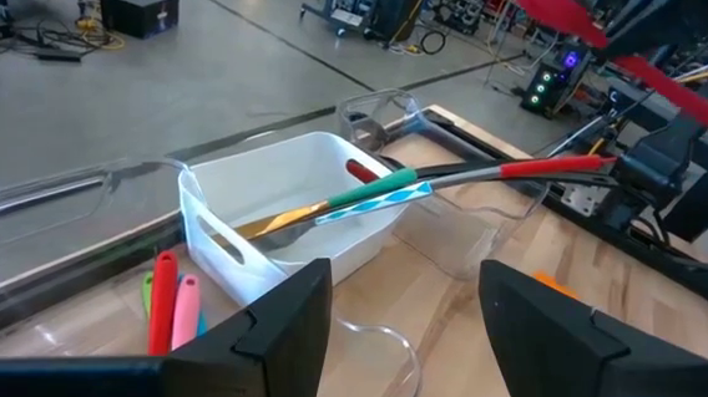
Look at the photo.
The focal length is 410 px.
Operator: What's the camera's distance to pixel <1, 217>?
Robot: 30 centimetres
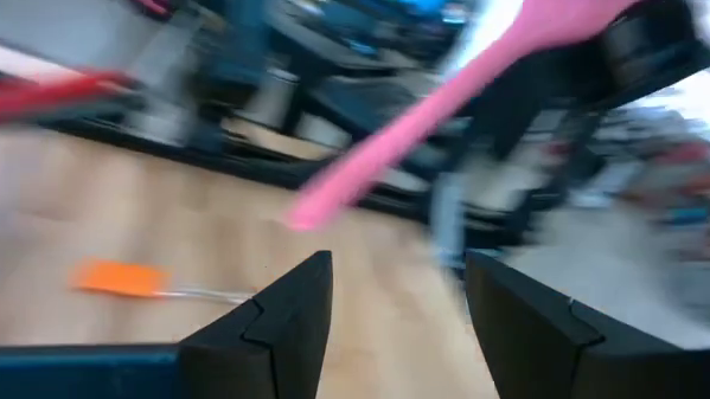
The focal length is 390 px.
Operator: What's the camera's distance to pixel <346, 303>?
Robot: 42 centimetres
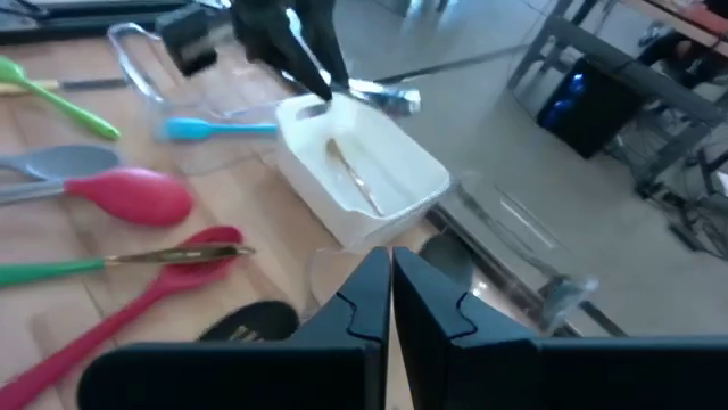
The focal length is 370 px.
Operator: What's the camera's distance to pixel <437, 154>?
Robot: 209 centimetres
